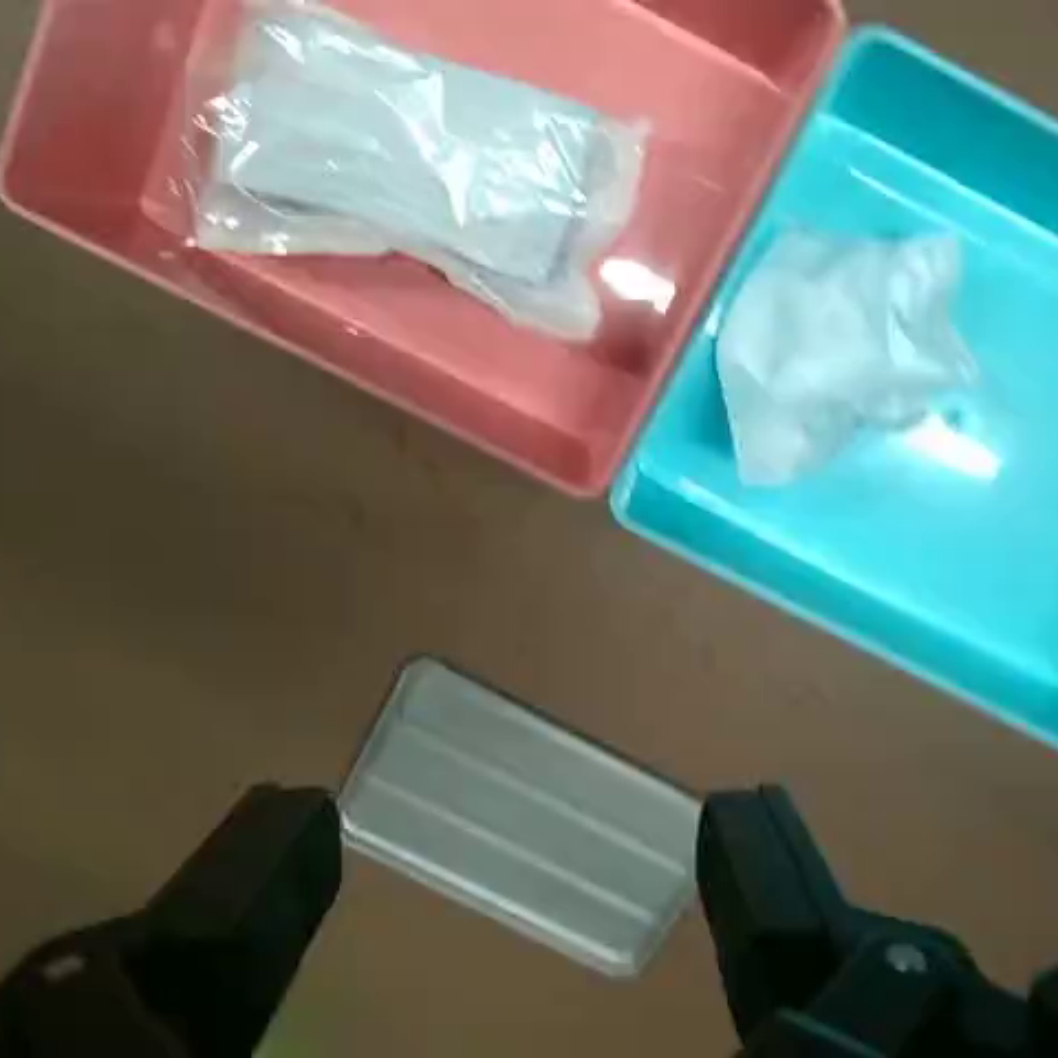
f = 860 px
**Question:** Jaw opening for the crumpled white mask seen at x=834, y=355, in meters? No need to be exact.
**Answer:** I'd say 0.12m.

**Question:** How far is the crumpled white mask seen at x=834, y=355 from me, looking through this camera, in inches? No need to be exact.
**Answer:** Roughly 17in from the viewpoint.

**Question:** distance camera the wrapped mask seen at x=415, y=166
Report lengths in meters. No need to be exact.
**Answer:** The depth is 0.45m.

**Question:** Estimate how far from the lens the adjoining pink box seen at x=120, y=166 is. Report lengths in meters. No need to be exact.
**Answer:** It's about 0.43m away.

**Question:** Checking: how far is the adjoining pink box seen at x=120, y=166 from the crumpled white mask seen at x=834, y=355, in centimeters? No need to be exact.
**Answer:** My estimate is 38cm.

